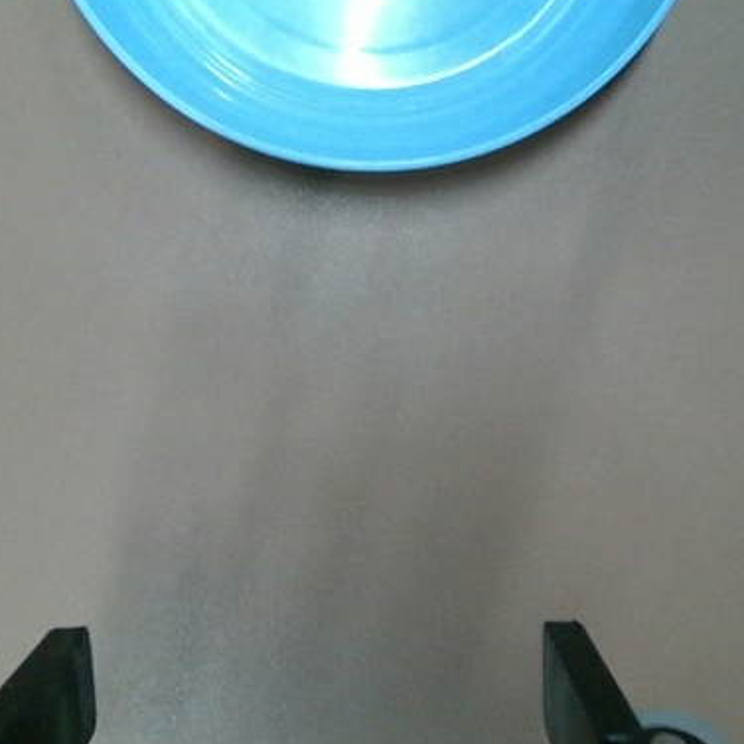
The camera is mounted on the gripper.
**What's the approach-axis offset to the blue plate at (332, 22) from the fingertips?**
Around 8.9 centimetres forward.

